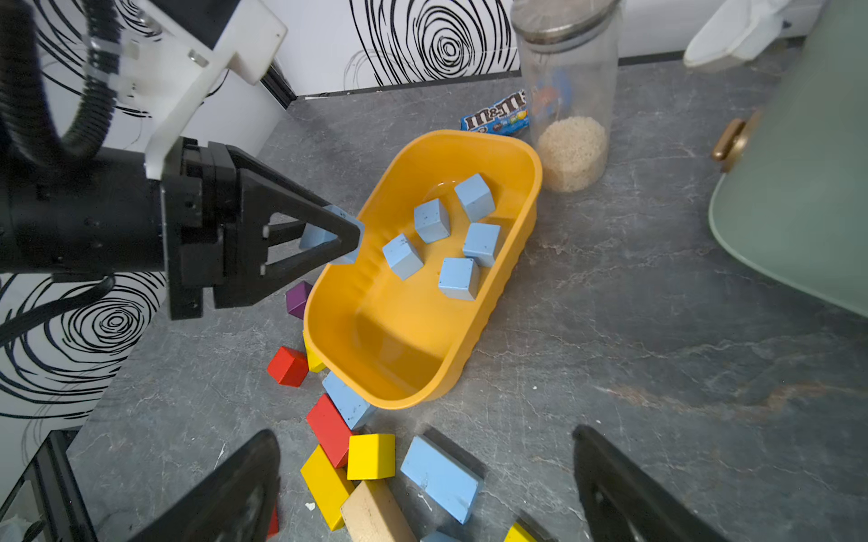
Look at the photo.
1. Guess how far the purple cube is from the lens. Measure in inches. Digits only.
14.3
2. What's the minimum gripper opening that fits around the shorter block near (372, 448)? Measure in inches. Digits only.
1.5
3. Straight-line distance, the shorter block near (372, 448) to the brick near (287, 367)? Measure in inches. Digits only.
5.2
4. Give the depth of the shorter block near (372, 448) relative to the camera. Measure in inches. Digits only.
9.8
